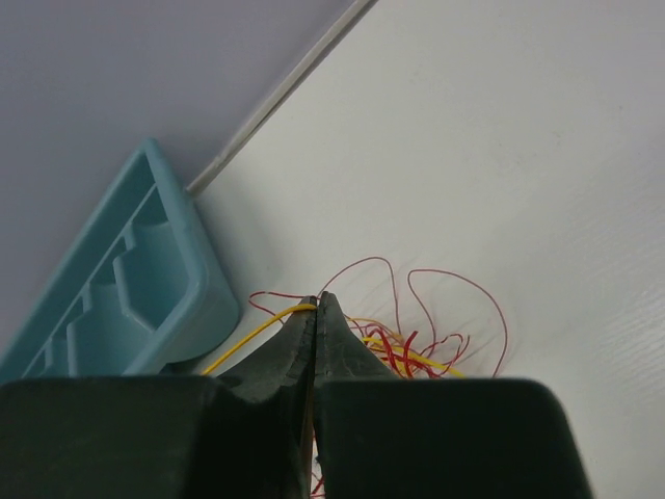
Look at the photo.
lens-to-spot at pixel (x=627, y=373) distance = 226 mm
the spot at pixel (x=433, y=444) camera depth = 31 mm
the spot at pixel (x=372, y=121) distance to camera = 410 mm
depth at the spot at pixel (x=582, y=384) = 237 mm
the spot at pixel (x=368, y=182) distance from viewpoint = 389 mm
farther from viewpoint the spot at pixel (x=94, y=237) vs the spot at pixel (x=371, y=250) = the spot at pixel (x=94, y=237)
